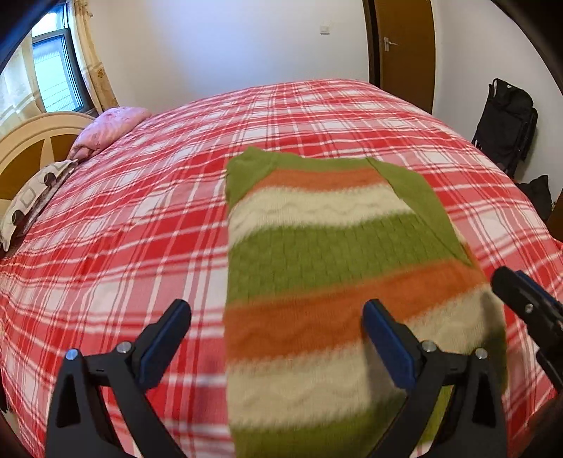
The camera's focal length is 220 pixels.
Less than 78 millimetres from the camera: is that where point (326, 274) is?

No

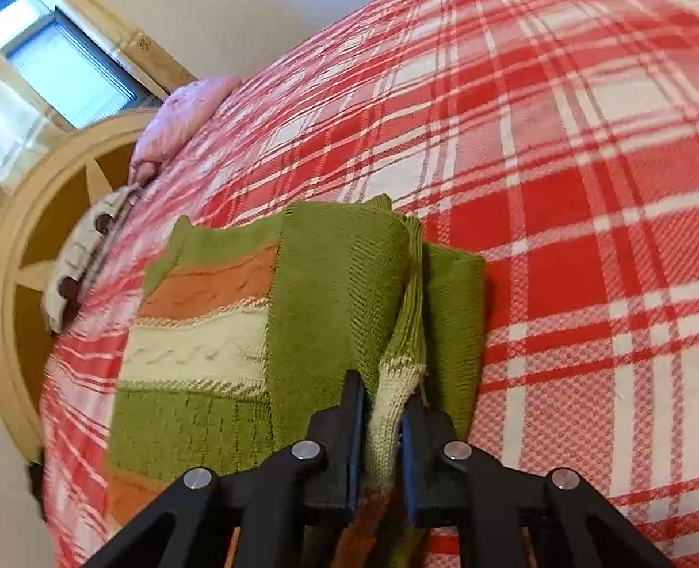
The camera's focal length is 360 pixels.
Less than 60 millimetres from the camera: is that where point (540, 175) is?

No

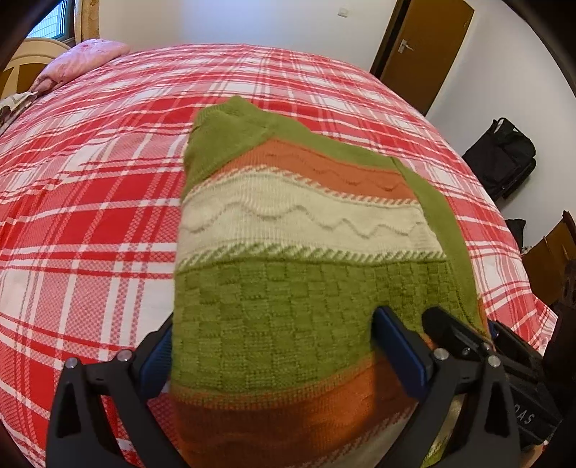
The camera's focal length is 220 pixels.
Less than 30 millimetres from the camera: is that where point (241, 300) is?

No

